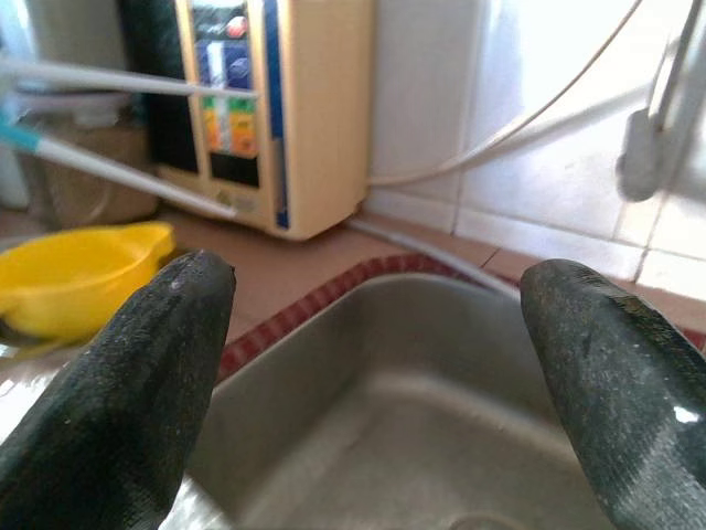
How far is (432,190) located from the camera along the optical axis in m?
0.52

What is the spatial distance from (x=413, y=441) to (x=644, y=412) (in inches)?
16.33

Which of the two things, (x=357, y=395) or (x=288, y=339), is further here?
(x=357, y=395)

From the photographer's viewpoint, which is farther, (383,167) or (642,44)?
(383,167)

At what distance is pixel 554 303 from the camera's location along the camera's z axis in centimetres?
8.3

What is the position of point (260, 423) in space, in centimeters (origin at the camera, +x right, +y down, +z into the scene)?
(-7.2, 13.5, 35.8)

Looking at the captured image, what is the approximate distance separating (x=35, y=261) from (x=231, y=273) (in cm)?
32.0

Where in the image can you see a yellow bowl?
[78,277]

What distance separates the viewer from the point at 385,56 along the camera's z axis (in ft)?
1.62

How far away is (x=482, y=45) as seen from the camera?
17.17 inches

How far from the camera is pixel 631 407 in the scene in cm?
6.3

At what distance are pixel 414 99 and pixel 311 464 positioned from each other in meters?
0.39

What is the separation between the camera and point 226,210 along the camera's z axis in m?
0.46

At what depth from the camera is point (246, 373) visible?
0.33 meters

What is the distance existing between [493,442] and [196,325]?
17.14 inches

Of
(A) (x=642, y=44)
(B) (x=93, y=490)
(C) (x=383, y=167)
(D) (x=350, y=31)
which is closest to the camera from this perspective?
(B) (x=93, y=490)

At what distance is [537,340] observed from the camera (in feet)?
0.29

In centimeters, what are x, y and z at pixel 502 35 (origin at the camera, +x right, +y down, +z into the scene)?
(14.8, -21.4, 42.4)
